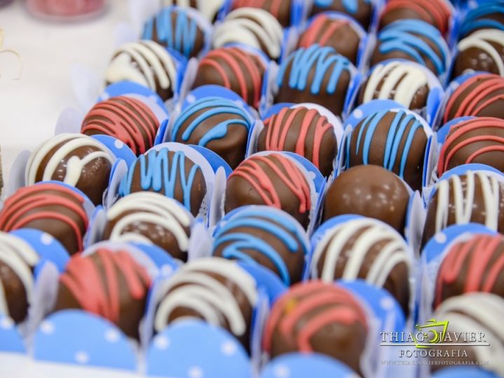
camera range to the spot at pixel <295, 179>:
39.7 centimeters
camera range to the chocolate truffle seen at <317, 324>:
32.4 centimeters
camera range to the spot at pixel <470, 164>:
40.8 centimeters
